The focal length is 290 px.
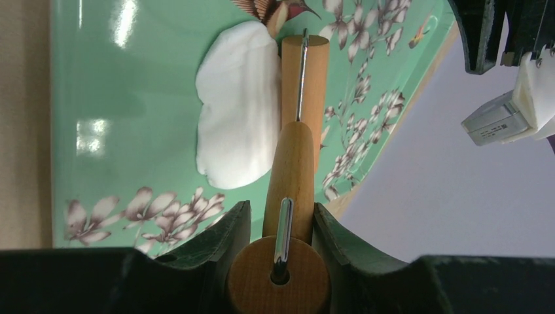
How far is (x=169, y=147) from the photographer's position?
17.3cm

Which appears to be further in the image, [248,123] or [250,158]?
[250,158]

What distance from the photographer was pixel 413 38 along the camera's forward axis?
0.359 metres

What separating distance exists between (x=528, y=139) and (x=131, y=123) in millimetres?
605

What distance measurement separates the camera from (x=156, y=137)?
0.534 ft

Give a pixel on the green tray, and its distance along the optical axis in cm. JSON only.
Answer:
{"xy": [118, 97], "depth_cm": 13.4}

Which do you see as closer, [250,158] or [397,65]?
[250,158]

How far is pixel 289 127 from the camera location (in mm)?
166

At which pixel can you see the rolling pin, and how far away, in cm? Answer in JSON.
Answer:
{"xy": [303, 82], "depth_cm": 19.0}

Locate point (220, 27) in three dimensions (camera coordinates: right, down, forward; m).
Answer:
(-0.034, -0.073, 0.153)

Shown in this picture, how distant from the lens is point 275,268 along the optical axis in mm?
82

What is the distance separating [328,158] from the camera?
1.214ft

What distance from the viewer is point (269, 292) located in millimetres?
78

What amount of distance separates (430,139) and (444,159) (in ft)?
0.162

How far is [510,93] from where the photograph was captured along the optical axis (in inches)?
8.10

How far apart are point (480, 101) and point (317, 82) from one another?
482 millimetres

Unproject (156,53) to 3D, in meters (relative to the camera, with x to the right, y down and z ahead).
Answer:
(-0.061, -0.052, 0.136)

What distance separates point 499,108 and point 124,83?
241 mm

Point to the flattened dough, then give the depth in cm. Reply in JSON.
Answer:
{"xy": [235, 124], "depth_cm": 20.0}
